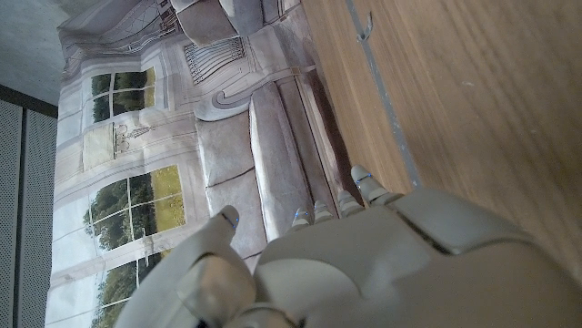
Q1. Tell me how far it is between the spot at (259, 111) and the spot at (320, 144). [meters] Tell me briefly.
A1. Between the spot at (259, 111) and the spot at (320, 144), the distance is 0.183 m.

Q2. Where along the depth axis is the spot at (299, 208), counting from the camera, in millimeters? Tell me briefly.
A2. The camera sees the spot at (299, 208) at a depth of 457 mm.

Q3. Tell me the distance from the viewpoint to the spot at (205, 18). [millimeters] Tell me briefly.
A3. The spot at (205, 18) is at a depth of 678 mm.

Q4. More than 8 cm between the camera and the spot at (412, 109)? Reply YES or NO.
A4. YES

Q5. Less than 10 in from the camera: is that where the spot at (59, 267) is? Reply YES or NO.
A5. NO

